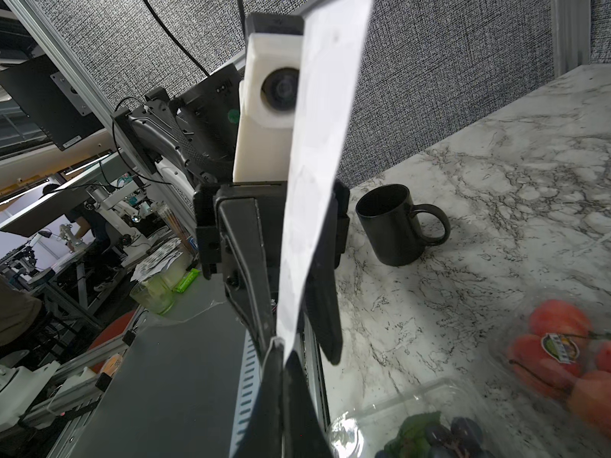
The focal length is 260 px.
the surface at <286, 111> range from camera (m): 0.116
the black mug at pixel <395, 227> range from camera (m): 0.403
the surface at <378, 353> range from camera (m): 0.348
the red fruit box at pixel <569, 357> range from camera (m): 0.232
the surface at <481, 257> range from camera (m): 0.386
